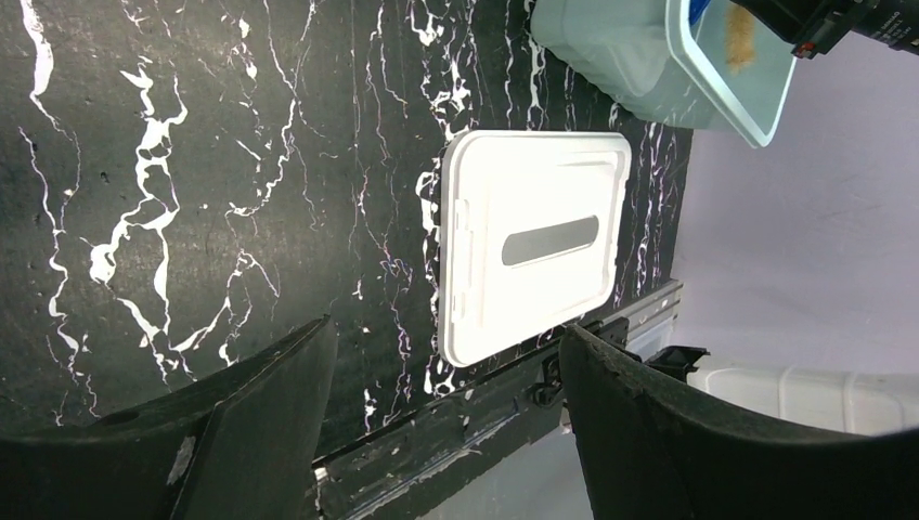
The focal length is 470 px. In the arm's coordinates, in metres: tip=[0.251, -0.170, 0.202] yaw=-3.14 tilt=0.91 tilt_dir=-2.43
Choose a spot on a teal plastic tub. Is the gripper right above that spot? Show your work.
Teal plastic tub: pixel (652, 60)
Where the gripper would land: (227, 220)
Gap right in the picture ≈ 0.288 m
Gap up in the picture ≈ 0.098 m
Picture right, in the arm's axes = (cos(yaw), sin(yaw)) = (cos(-3.14), sin(-3.14)) = (-1.000, -0.002)
Picture up, in the arm's axes = (-sin(yaw), cos(yaw)) = (0.002, -1.000)
Move = gap right · picture right + gap up · picture up = 0.288 · (-1.000, -0.002) + 0.098 · (0.002, -1.000) = (-0.288, -0.099) m
Target = tip + move = (0.251, -0.170) + (-0.288, -0.099) = (-0.037, -0.269) m
Distance to move = √((-0.288)² + (-0.099)²) = 0.305 m
Lined up (within 0.02 m)? 0.305 ≥ 0.02, so no
